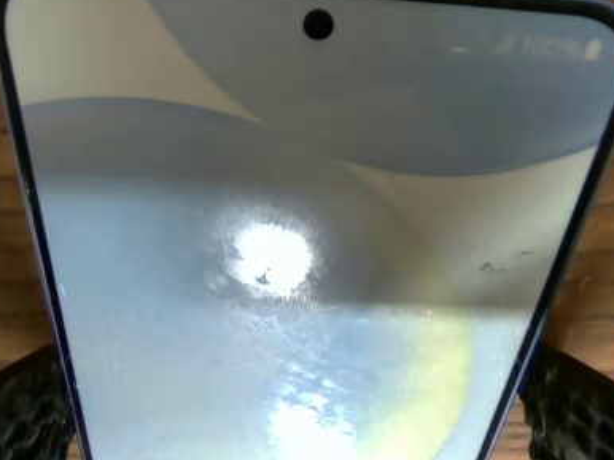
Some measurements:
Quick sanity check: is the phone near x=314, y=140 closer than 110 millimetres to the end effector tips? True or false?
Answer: True.
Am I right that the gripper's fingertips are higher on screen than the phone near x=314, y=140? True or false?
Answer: False.
